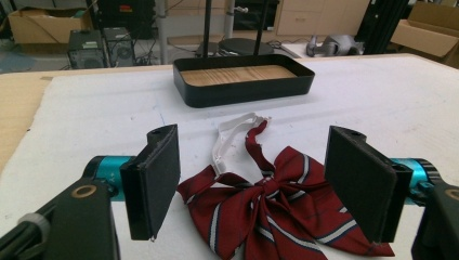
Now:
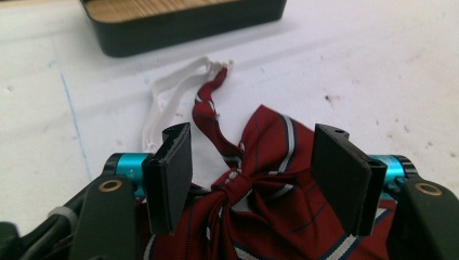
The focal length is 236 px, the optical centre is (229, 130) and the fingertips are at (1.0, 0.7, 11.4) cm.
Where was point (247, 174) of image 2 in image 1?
[277, 180]
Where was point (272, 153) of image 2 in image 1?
[293, 172]
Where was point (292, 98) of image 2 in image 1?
[311, 145]
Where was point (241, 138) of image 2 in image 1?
[274, 162]
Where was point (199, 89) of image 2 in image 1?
[248, 131]
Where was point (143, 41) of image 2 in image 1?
[212, 99]
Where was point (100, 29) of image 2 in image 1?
[187, 89]
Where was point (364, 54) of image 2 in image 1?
[370, 123]
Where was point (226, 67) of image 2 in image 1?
[267, 120]
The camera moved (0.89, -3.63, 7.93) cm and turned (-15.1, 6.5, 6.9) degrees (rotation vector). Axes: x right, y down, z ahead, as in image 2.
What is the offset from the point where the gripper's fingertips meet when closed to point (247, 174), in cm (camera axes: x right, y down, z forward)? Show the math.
In image 1: (277, 180)
Lens distortion: small
Corrected for the turn = (277, 180) rotated by (15.1, -6.5, -6.9) degrees = (251, 113)
Shift in y = 113 - 174 = -61 px
Pixels from centre = 113 - 130 = -17 px
Depth = (focal length * move down - pixels from centre * move ahead) / shift = (236 * (-3.63) - (-17) * 7.93) / (-61) = (-856.68 - (-134.81)) / (-61) = -721.87 / (-61) = 11.8 cm
Right of the camera = (x - centre x) * depth / focal length = (247 - 229) * 11.8 / 236 = 0.9 cm
Down from the camera = (y - centre y) * depth / focal length = (174 - 130) * 11.8 / 236 = 2.2 cm
From the fingertips = (right, down, depth) - fingertips = (0.9, 2.2, 11.8) - (1.0, 0.7, 11.4) = (-0.1, 1.5, 0.4) cm
Is that point where the fingertips would close? maybe
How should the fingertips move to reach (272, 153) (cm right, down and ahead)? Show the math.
In image 1: (293, 172)
Lens distortion: small
Corrected for the turn = (293, 172) rotated by (15.1, -6.5, -6.9) degrees = (265, 103)
Shift in y = 103 - 153 = -50 px
Pixels from centre = 103 - 130 = -27 px
Depth = (focal length * move down - pixels from centre * move ahead) / shift = (236 * (-3.63) - (-27) * 7.93) / (-50) = (-856.68 - (-214.11)) / (-50) = -642.57 / (-50) = 12.9 cm
Right of the camera = (x - centre x) * depth / focal length = (272 - 229) * 12.9 / 236 = 2.4 cm
Down from the camera = (y - centre y) * depth / focal length = (153 - 130) * 12.9 / 236 = 1.3 cm
From the fingertips = (right, down, depth) - fingertips = (2.4, 1.3, 12.9) - (1.0, 0.7, 11.4) = (1.4, 0.6, 1.5) cm
Is that point where the fingertips would close? maybe
